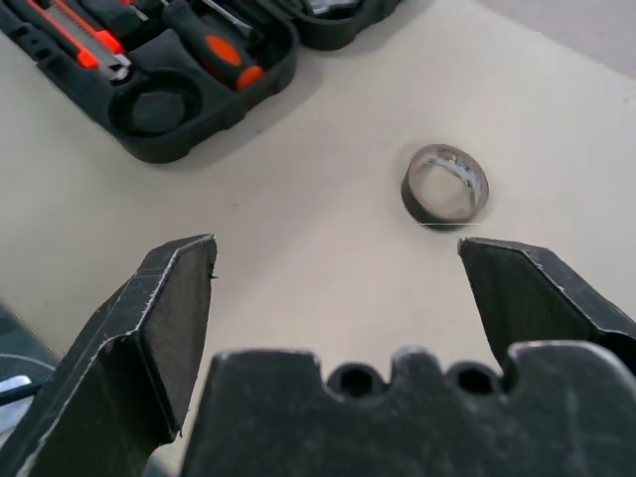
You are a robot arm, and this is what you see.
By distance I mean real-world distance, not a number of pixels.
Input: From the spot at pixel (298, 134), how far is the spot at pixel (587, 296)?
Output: The vector from the spot at pixel (298, 134) to the spot at pixel (587, 296) has a length of 22.3cm.
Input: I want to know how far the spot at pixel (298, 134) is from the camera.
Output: In camera coordinates, the spot at pixel (298, 134) has a depth of 26.7cm.
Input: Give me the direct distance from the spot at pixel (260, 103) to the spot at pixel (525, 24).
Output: In the real scene, the spot at pixel (260, 103) and the spot at pixel (525, 24) are separated by 22.9cm, point to point.
